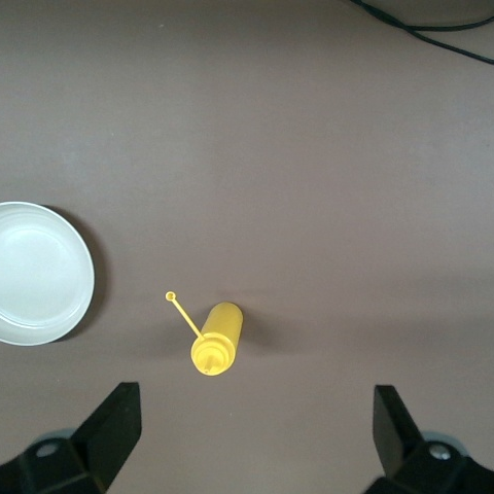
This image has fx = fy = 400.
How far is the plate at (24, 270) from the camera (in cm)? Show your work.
Actual span ≈ 19.9 cm
Edge pixels: (24, 203), (24, 345)
Span in pixels = 345 - 203 = 142 px
Depth = focal length · actual span / span in pixels = 400 · 19.9 / 142 = 56.1 cm
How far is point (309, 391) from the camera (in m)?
0.580
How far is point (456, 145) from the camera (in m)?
0.539
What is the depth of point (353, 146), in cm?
54.0
